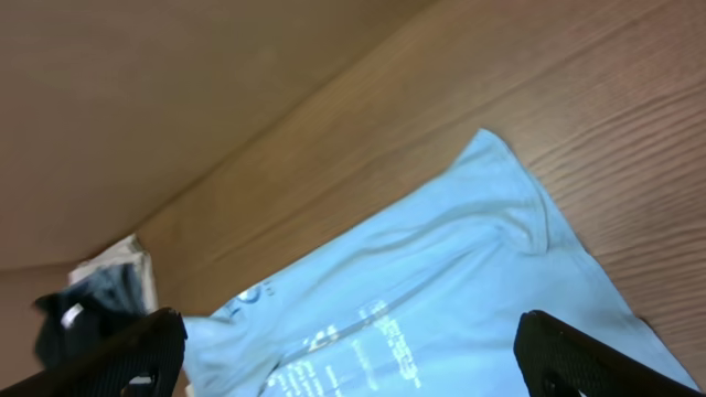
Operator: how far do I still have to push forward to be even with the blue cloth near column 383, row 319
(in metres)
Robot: 0.308
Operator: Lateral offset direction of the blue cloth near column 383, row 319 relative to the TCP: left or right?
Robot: right
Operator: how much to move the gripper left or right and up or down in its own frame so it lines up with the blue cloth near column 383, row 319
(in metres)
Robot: right 0.044, then down 0.287
